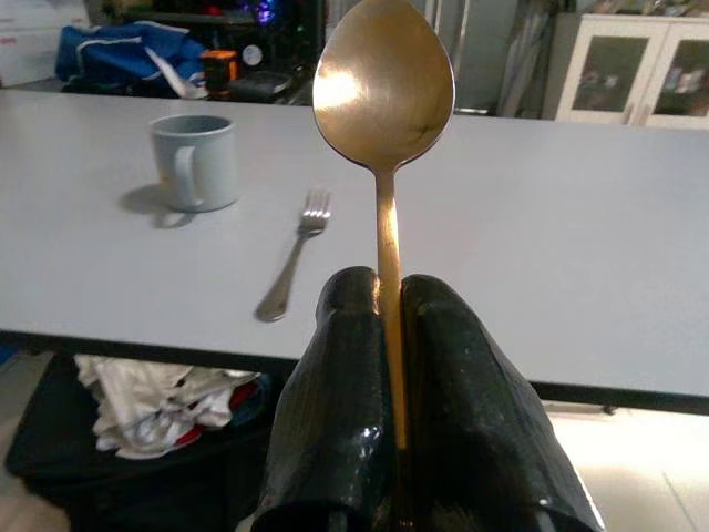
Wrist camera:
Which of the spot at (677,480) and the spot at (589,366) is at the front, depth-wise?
spot at (589,366)
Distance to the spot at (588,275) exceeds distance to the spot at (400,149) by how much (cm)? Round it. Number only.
24
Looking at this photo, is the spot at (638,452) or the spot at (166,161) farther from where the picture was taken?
spot at (638,452)
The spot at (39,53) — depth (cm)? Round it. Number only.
104
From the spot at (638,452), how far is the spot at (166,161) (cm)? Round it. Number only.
117
